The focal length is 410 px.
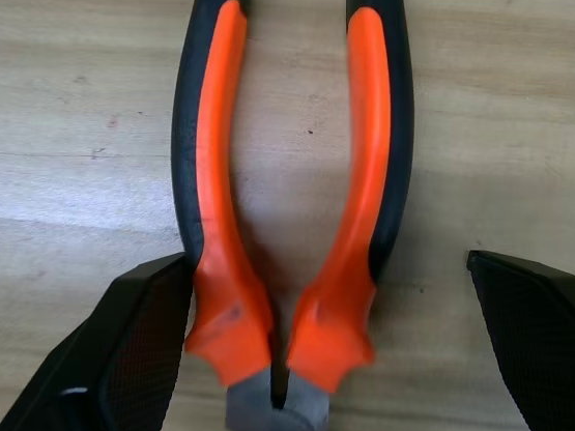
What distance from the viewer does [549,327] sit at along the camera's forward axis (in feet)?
0.231

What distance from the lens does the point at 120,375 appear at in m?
0.061

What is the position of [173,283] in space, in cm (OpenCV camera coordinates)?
(-2.3, 1.4, 8.2)

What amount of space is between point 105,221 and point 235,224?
0.034m

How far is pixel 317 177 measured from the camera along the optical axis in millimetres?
104

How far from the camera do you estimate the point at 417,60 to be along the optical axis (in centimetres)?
10.5

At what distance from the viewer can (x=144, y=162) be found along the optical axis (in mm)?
106

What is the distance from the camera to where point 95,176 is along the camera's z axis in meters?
0.107

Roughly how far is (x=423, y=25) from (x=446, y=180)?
1.60 inches

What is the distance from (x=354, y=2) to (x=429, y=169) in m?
0.044

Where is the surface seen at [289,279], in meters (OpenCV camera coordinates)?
(0.001, 0.016, 0.103)

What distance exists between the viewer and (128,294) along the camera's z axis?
0.233 feet

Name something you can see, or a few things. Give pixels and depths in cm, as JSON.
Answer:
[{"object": "orange-and-black pliers", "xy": [361, 185], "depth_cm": 9.0}]

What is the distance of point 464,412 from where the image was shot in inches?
4.08

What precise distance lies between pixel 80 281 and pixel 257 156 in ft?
0.185
